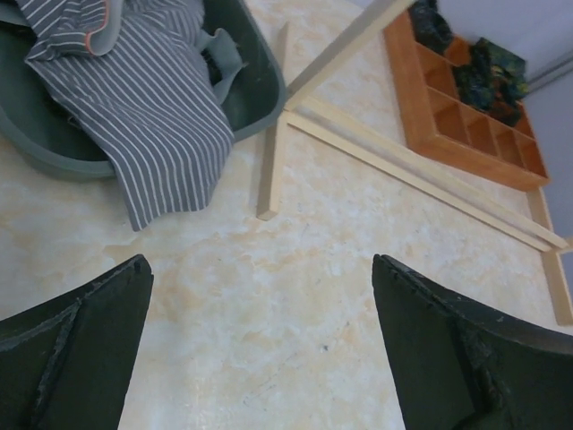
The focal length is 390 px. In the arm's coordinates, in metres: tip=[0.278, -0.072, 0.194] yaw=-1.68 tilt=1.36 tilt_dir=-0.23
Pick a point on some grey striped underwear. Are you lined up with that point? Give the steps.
Grey striped underwear: pixel (134, 91)
Where the gripper would land if lowered vertically: (140, 333)
Gap right in the picture: about -0.043 m
Gap up in the picture: about 0.173 m
Picture right, in the arm's axes = (cos(yaw), sin(yaw)) = (cos(-1.68), sin(-1.68)) = (-0.109, -0.994)
Picture up, in the arm's axes = (-sin(yaw), cos(yaw)) = (0.994, -0.109)
Move = gap right * picture right + gap up * picture up = -0.043 * (-0.109, -0.994) + 0.173 * (0.994, -0.109) = (0.177, 0.024) m
Goal = tip + move = (0.278, -0.072) + (0.177, 0.024) = (0.455, -0.048) m
Length of the move = sqrt(0.177^2 + 0.024^2) = 0.179 m
Lined up (within 0.02 m)? 0.179 >= 0.02, so no
